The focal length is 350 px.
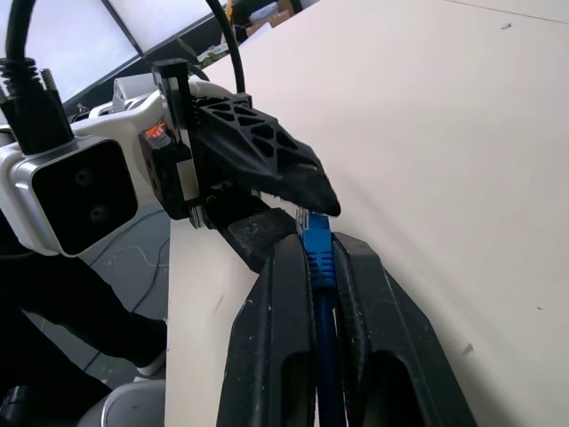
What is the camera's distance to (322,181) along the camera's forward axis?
105 mm

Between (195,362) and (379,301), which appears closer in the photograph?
(379,301)

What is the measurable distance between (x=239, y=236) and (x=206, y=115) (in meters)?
0.05

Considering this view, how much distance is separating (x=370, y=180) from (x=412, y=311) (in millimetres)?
190

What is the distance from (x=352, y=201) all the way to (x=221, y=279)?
10.7cm

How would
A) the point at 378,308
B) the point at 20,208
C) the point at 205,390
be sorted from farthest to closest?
1. the point at 205,390
2. the point at 20,208
3. the point at 378,308

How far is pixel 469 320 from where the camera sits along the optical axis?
0.525ft

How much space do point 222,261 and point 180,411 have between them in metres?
0.10

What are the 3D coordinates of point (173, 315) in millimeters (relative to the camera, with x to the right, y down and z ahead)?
(-75, 72, 249)

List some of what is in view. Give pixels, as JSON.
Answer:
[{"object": "blue ethernet cable", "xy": [316, 257]}]

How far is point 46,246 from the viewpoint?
140mm

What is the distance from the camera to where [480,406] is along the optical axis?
5.42 inches

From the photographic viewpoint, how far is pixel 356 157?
274 millimetres

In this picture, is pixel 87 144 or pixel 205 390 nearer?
pixel 87 144

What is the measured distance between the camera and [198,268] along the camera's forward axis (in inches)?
10.64

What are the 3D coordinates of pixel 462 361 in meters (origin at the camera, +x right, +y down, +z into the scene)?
(0.079, 0.064, 0.151)

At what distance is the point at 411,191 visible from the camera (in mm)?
225

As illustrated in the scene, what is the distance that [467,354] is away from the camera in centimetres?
15.2
